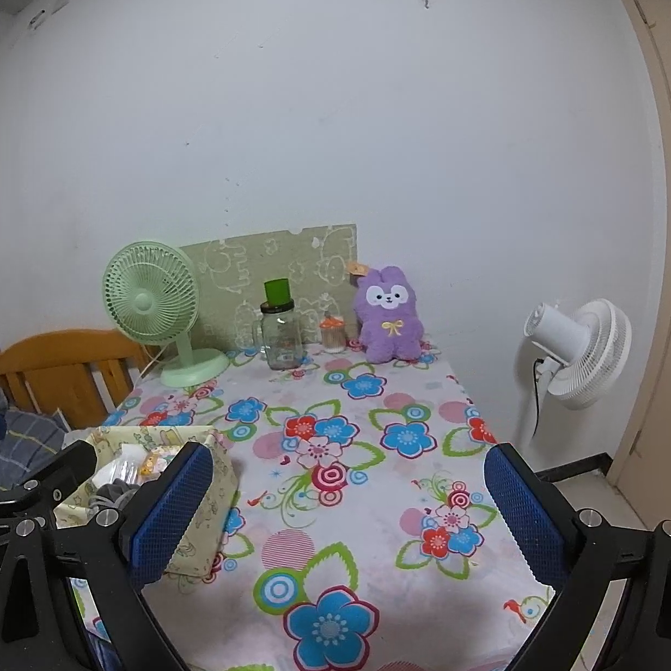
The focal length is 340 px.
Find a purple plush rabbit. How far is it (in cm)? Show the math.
Location: (384, 303)
Edge pixels: (359, 320), (416, 310)
Size in pixels = √((416 − 359)² + (320 − 310)²) = 58 px
True size ≈ 12.4 cm
Distance = focal length × true size / size in pixels = 340 × 12.4 / 58 = 72.7 cm
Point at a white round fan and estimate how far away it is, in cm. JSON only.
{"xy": [587, 345], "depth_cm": 64.4}
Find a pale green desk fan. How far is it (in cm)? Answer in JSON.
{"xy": [148, 283], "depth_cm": 54.0}
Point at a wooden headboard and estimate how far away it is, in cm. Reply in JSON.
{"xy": [64, 372], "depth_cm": 81.0}
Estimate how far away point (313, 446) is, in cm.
47.2
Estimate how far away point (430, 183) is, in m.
0.701
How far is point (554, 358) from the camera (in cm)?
70.9
